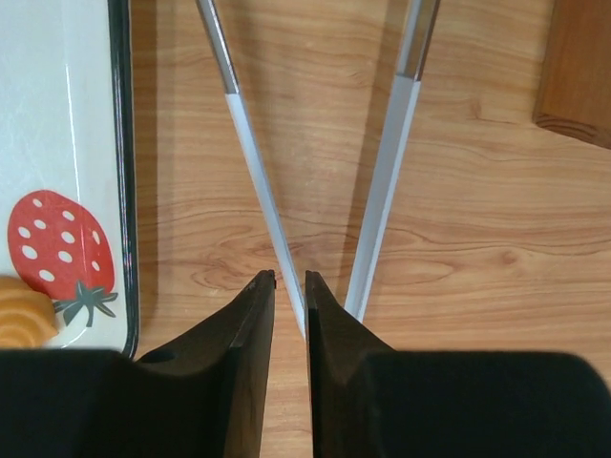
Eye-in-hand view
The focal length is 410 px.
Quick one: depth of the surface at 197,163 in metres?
0.169
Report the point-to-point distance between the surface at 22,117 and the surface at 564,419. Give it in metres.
0.178
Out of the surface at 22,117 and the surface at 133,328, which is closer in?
surface at 22,117
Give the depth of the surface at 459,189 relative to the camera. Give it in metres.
0.193
